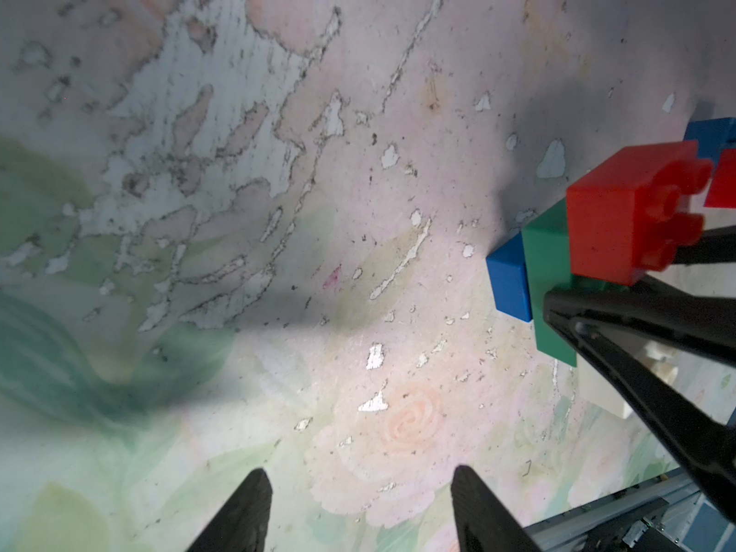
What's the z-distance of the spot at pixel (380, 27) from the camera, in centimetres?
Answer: That's 10.5 centimeters.
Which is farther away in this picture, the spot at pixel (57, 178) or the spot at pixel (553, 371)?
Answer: The spot at pixel (553, 371), it's more distant.
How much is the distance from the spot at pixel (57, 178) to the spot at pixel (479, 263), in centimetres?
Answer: Just about 15.3 centimeters.
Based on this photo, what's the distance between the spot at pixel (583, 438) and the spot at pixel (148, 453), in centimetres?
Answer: 31.3 centimeters
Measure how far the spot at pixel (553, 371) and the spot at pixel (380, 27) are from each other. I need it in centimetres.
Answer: Looks like 21.0 centimeters.
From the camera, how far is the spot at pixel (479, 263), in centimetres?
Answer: Maybe 15.3 centimeters.
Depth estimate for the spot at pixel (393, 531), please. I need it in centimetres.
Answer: I'd estimate 17.5 centimeters.
